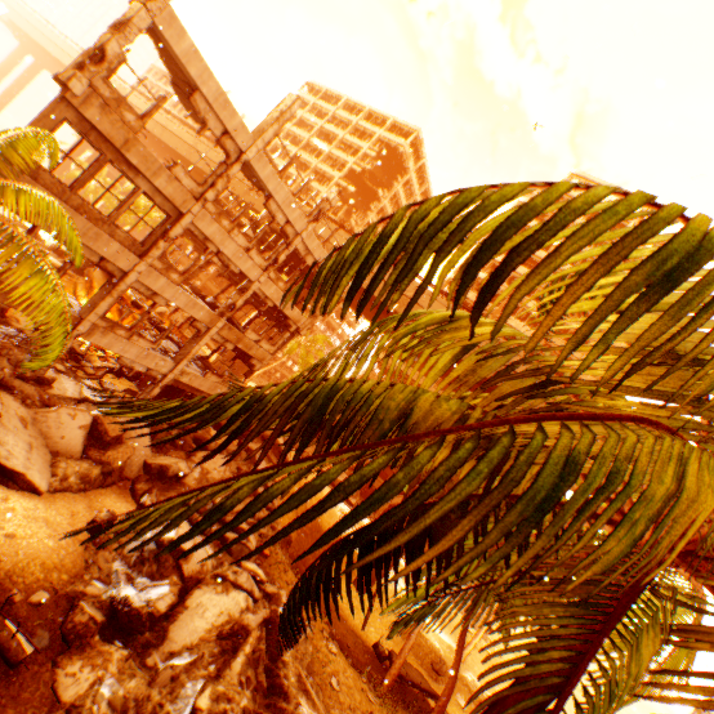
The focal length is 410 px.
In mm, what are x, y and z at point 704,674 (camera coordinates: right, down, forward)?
(1970, 1802, 2315)

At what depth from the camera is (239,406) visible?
11.7 feet

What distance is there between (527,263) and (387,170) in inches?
1155

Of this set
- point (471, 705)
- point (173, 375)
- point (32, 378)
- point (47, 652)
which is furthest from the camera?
point (471, 705)

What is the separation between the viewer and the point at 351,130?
62.9 m

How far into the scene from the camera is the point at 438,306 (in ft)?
104

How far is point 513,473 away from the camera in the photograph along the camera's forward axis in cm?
150

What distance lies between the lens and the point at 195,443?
2197 centimetres

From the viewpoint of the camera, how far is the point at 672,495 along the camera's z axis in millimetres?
1729

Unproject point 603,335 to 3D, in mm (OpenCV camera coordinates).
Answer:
(1074, -92, 1798)

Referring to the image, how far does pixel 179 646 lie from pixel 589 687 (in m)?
78.0

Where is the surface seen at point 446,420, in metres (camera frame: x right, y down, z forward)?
(0.68, 0.49, 3.14)

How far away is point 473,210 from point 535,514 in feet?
4.24

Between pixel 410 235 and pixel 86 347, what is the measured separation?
932 inches

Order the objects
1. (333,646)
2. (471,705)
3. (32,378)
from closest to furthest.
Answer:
(32,378)
(333,646)
(471,705)

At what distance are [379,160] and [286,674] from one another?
6893 centimetres

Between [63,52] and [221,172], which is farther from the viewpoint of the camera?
[63,52]

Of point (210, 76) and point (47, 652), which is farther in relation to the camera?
point (210, 76)

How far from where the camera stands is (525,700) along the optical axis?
192 cm

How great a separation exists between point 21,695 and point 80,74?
14.7 metres

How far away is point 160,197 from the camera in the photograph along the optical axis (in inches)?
574

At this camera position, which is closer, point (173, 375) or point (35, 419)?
point (35, 419)

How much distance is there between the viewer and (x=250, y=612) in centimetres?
1270
